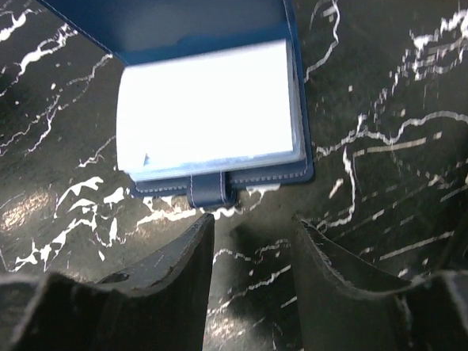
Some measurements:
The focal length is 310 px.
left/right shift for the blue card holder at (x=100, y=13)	7 cm left.
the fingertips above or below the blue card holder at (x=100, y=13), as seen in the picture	Below.
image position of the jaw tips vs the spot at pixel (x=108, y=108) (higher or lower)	Lower.
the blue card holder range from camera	13 cm.
